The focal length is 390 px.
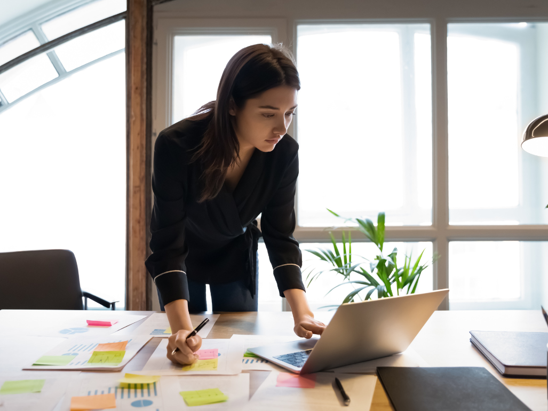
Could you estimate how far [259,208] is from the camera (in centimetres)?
138

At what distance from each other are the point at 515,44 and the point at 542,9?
0.86ft

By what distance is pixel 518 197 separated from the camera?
287cm

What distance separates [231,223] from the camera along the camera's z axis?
1.36 meters

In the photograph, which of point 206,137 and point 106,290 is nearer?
point 206,137

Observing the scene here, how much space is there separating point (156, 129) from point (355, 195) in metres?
1.48

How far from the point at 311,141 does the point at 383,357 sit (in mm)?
2076

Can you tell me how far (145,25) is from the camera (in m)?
2.72

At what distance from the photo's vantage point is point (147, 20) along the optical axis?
107 inches

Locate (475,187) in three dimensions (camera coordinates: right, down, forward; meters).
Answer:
(1.46, -0.13, 2.85)

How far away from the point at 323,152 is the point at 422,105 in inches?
30.7

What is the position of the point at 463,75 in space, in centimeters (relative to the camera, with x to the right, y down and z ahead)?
(136, -93, 283)

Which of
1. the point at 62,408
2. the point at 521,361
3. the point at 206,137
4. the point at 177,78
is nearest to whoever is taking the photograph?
the point at 62,408

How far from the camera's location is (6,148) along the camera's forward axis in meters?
2.91

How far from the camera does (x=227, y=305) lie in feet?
4.96

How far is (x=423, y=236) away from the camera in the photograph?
2.78 meters

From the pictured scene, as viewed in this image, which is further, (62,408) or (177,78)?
(177,78)

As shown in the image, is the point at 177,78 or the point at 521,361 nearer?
the point at 521,361

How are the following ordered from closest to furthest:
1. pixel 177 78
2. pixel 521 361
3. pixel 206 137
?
pixel 521 361 < pixel 206 137 < pixel 177 78

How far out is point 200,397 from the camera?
0.71 metres

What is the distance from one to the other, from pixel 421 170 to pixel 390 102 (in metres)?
0.54

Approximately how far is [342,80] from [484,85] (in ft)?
3.35

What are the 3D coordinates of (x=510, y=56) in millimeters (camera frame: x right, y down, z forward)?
(1699, -1073, 2841)
